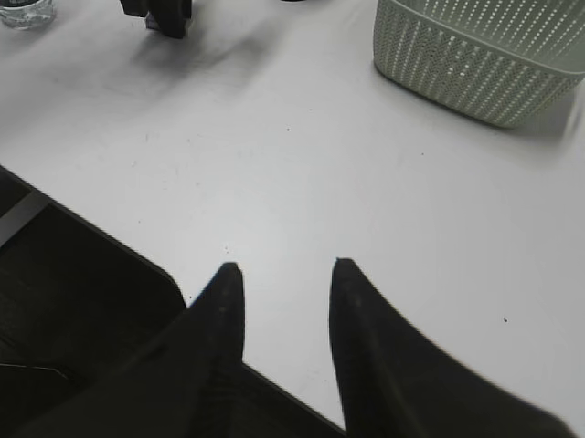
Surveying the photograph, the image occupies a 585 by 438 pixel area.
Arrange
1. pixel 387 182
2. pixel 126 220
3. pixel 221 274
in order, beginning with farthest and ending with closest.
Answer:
pixel 387 182, pixel 126 220, pixel 221 274

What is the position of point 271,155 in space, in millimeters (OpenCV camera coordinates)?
(-21, -42, 403)

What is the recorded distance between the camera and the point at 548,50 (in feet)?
1.588

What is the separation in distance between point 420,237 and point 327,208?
0.265 feet

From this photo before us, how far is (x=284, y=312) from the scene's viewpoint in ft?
1.080

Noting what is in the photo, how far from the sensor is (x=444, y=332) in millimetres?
333

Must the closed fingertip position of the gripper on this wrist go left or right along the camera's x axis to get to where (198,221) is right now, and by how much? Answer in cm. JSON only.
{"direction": "left", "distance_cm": 7.6}

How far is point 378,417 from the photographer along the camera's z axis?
0.232ft

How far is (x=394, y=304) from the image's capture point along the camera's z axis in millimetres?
341

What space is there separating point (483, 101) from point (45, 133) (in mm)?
398

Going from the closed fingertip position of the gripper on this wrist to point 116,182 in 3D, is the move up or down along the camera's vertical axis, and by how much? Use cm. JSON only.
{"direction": "up", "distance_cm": 4.2}

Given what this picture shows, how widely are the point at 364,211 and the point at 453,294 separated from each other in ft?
0.315

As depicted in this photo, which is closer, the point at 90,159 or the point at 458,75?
the point at 90,159

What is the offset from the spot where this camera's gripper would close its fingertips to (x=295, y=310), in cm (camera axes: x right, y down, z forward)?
(0.2, 5.4, 21.0)

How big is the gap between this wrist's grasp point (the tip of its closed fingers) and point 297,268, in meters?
0.228

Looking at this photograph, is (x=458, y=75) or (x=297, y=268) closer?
(x=297, y=268)

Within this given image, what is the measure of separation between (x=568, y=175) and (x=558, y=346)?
17.2 cm

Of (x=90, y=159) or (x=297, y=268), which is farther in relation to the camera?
(x=90, y=159)

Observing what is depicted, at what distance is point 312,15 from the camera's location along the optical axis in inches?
20.26

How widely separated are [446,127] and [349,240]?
169 mm

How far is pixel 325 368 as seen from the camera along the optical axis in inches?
12.27

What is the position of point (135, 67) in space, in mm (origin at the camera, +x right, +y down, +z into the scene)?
(-156, -134, 444)

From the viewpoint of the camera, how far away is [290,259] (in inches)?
13.84

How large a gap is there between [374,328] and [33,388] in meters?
1.012

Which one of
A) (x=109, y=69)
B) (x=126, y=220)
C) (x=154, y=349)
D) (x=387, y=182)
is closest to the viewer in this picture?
(x=154, y=349)

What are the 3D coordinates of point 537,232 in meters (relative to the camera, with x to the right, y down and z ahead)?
(0.208, 0.025, 0.388)

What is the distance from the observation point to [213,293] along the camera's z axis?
0.097 m
